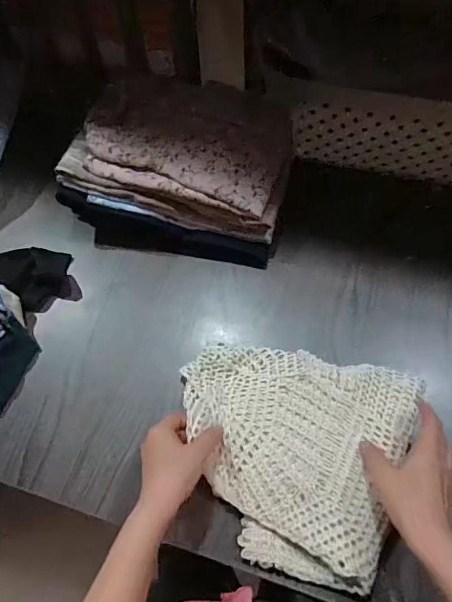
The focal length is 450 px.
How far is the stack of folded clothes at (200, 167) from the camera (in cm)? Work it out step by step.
Edge pixels: (95, 103), (286, 182)
True size ≈ 32.6 cm
Apparent size = sqrt((286 - 95)^2 + (182 - 103)^2) = 207 px
Depth = focal length * true size / apparent size = 450 * 32.6 / 207 = 70.9 cm
